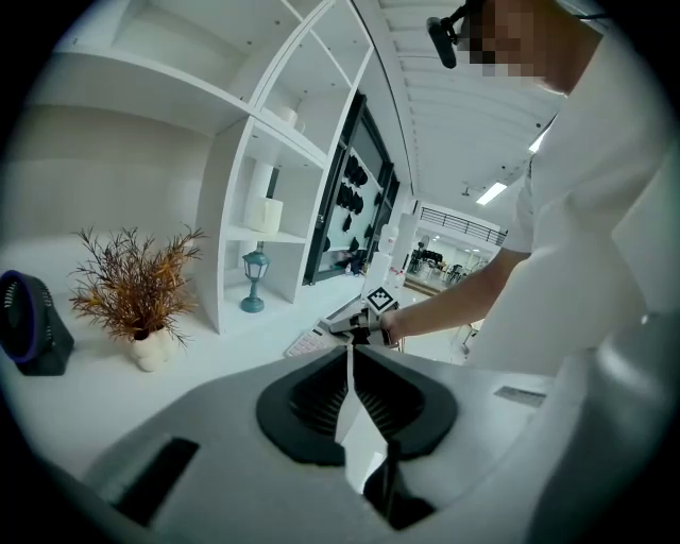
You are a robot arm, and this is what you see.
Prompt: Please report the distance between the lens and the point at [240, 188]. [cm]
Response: The camera is 52 cm from the point at [240, 188].

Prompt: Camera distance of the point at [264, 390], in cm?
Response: 6 cm, roughly.

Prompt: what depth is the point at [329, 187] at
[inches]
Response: 57 in, roughly.

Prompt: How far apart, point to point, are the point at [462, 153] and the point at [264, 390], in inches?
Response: approx 130 in

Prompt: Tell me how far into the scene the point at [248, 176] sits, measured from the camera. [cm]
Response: The depth is 53 cm.

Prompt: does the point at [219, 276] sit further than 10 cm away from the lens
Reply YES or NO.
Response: YES

